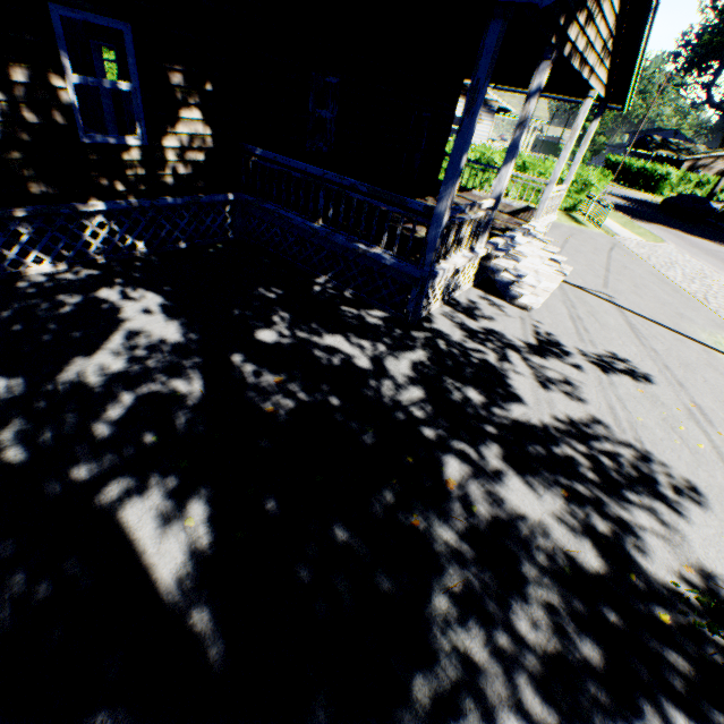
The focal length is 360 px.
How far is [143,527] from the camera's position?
10.2 feet

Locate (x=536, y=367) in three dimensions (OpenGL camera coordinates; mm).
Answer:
(3104, -99, -6444)

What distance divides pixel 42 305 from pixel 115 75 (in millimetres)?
22826

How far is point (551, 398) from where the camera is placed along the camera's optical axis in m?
5.76

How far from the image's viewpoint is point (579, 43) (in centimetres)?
686

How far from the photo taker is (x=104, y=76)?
32.1 feet

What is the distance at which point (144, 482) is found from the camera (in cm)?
345

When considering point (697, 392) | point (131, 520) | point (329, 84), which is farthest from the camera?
point (329, 84)

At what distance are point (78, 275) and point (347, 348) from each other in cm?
481

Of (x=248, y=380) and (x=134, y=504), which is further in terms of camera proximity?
(x=248, y=380)

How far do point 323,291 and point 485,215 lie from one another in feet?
12.2

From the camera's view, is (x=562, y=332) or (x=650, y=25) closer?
(x=562, y=332)

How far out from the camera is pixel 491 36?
4.48 meters

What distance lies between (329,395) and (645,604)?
386cm

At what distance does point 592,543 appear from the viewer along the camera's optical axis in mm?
3769

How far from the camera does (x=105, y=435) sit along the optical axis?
3784 millimetres

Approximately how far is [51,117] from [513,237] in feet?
31.1

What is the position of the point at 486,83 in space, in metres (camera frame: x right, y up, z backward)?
(1.64, 3.66, -4.77)

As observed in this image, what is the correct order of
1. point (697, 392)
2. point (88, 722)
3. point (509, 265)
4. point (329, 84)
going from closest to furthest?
point (88, 722), point (697, 392), point (509, 265), point (329, 84)

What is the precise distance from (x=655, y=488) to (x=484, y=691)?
350 centimetres

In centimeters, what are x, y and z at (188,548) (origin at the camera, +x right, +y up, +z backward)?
(-145, -157, -304)

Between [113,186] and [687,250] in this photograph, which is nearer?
[113,186]

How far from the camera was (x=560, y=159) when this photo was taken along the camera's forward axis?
1056 cm
